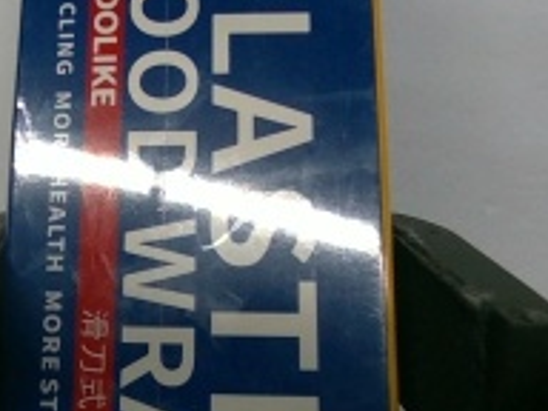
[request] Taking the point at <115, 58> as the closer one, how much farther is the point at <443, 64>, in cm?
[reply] about 6.4 cm
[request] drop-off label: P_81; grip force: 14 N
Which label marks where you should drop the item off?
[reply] P_81
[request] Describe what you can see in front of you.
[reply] A shiny blue box with large white lettering and a red stripe fills much of the view, with its text running sideways and a bright band of glare across it. Dark gripper-like parts show at the left and right edges of the box. Behind it is a plain, pale grey surface.
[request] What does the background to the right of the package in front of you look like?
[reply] A plain, pale grey surface
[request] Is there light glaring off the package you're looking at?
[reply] Yes, there is.
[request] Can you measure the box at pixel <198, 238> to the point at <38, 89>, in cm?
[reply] about 3.2 cm
